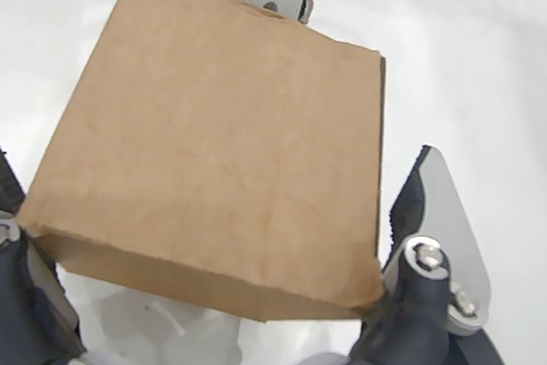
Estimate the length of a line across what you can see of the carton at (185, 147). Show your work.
True size ~ 8.0 cm
Edges: (68, 103), (378, 220)
Size in the image = sqrt((378 - 68)**2 + (220 - 103)**2) = 331 px
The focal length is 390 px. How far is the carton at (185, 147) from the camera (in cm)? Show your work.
Depth = focal length * true size / size in the image = 390 * 8.0 / 331 = 9.4 cm
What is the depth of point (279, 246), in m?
0.086
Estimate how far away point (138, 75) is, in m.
0.098
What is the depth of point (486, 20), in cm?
28.1
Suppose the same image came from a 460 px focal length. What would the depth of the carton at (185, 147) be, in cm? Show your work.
Depth = focal length * true size / size in the image = 460 * 8.0 / 331 = 11.1 cm
